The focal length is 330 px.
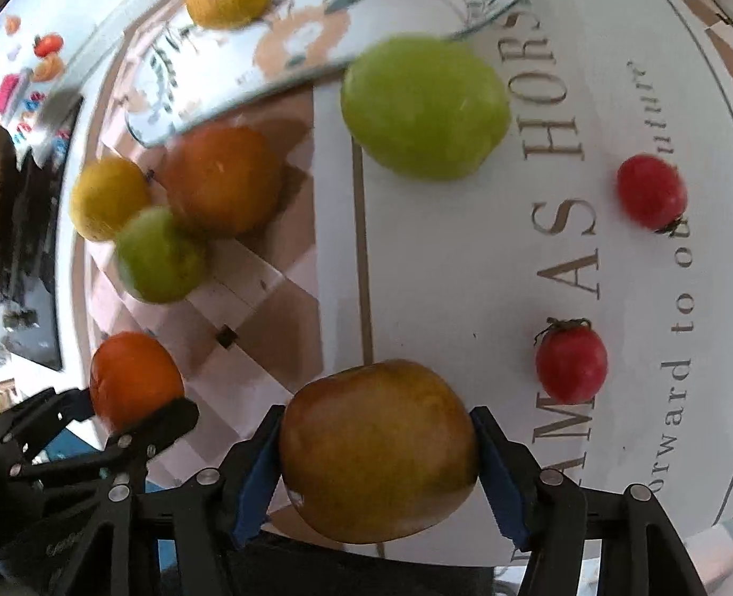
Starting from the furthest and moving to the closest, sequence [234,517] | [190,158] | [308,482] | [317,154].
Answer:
[317,154] → [190,158] → [308,482] → [234,517]

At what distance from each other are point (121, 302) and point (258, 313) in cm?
14.7

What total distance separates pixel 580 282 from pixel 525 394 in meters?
0.052

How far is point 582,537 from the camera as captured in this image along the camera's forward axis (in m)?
0.041

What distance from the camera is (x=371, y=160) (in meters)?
0.138

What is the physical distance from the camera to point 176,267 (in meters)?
0.138

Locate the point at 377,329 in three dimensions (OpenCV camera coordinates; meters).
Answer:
(0.005, 0.014, 0.140)

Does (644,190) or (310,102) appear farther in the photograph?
(310,102)

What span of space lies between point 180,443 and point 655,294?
293 mm

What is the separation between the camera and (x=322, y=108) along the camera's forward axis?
145 millimetres

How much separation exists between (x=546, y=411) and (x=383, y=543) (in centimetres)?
11.3

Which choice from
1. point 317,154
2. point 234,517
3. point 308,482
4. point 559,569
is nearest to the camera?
point 559,569

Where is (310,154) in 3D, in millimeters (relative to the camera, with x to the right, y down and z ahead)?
(-28, -70, 148)

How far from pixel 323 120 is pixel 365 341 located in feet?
0.359

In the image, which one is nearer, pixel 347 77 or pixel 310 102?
pixel 347 77

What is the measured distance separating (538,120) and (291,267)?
13.2 cm

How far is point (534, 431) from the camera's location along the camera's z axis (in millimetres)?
118

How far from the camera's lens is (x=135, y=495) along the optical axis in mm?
60

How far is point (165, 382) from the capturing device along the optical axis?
10.7 centimetres

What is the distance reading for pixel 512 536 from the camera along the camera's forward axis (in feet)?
0.189

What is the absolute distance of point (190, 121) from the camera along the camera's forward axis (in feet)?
0.463

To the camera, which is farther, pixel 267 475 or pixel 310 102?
pixel 310 102

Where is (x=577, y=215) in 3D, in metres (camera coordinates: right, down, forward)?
(0.085, -0.036, 0.110)
